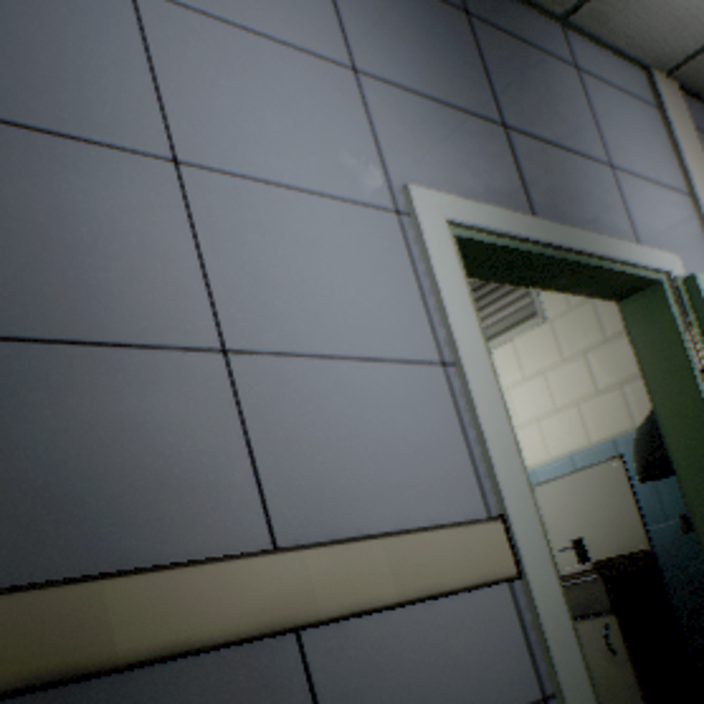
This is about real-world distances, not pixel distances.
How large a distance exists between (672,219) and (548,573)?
2427 mm

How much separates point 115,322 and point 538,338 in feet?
11.9

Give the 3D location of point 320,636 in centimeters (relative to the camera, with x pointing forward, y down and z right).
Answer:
(170, 63, -7)

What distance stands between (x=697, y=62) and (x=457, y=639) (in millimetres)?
3817

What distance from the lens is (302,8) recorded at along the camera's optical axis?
8.91 feet

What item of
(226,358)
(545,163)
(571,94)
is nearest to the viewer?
(226,358)

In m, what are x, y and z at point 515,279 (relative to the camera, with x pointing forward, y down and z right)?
(3.33, -0.23, 0.59)

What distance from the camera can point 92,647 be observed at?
4.16 feet

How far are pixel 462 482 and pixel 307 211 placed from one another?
847 millimetres

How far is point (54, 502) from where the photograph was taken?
55.0 inches

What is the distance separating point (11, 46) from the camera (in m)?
1.82

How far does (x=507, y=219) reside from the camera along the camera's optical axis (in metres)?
3.04

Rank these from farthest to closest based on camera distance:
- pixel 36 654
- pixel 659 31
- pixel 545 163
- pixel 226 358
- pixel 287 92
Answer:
pixel 659 31
pixel 545 163
pixel 287 92
pixel 226 358
pixel 36 654

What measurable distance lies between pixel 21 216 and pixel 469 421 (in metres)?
1.37

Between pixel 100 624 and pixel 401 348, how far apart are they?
1.28m

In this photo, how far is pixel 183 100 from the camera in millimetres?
2144

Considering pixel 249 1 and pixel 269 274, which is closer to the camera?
pixel 269 274

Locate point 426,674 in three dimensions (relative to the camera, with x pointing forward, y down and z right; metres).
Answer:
(1.88, 0.78, 0.18)

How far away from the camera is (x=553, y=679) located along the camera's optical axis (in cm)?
219

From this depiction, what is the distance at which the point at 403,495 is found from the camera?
2.10 m

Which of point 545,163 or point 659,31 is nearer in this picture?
point 545,163

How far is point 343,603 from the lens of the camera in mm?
1719
